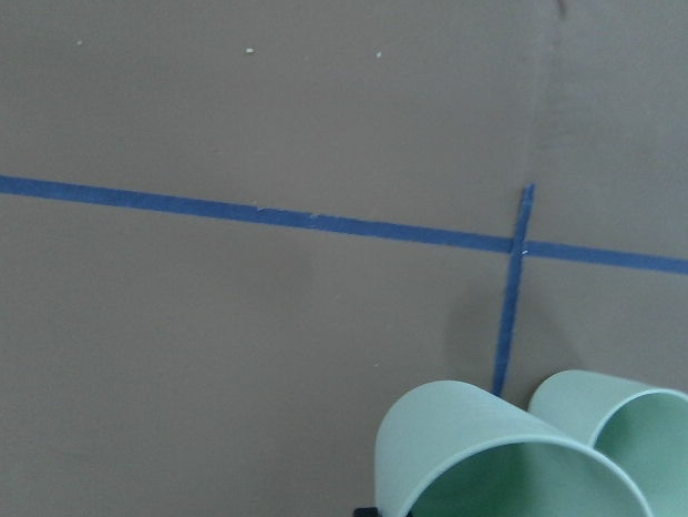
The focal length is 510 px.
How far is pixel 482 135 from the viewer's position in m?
0.32

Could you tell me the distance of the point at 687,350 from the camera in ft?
1.13

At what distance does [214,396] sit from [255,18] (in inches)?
8.84

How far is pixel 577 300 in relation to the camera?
1.093ft

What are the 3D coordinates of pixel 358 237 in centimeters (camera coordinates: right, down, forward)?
(0.9, -1.3, 31.4)

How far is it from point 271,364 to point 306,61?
18.2cm

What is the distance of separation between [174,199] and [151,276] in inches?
1.87

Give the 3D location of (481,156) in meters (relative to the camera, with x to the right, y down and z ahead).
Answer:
(0.086, -0.063, 0.320)

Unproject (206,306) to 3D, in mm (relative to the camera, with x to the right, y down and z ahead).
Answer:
(-82, 29, 306)

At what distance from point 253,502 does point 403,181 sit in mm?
218

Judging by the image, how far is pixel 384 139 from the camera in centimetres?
31.3

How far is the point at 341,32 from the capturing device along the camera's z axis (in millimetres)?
307

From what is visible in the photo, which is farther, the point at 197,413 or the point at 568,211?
the point at 568,211

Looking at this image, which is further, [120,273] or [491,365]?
[491,365]

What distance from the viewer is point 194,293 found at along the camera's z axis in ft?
1.00

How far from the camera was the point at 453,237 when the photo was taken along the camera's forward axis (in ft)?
1.05

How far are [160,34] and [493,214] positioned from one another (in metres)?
0.23

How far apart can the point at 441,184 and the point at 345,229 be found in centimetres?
6.6

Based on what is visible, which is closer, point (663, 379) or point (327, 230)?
point (327, 230)

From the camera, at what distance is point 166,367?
30.5cm

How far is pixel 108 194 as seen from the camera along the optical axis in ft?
0.97
